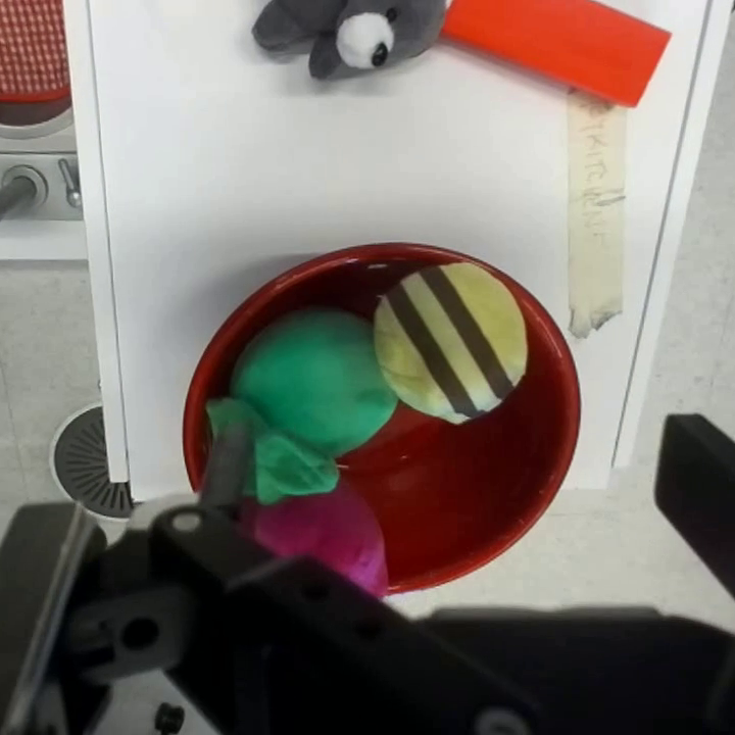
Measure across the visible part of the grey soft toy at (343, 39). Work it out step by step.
True size ~ 6.5 cm
Opposite edges: (255, 39), (436, 39)
Size in pixels = 436 - 255 = 181 px
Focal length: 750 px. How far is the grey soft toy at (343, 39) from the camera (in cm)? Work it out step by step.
Depth = focal length * true size / size in pixels = 750 * 6.5 / 181 = 26.9 cm
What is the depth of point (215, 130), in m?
0.297
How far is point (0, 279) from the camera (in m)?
1.117
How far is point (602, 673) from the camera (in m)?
0.087
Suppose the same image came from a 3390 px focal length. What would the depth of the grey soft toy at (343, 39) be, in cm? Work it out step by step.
Depth = focal length * true size / size in pixels = 3390 * 6.5 / 181 = 121.7 cm
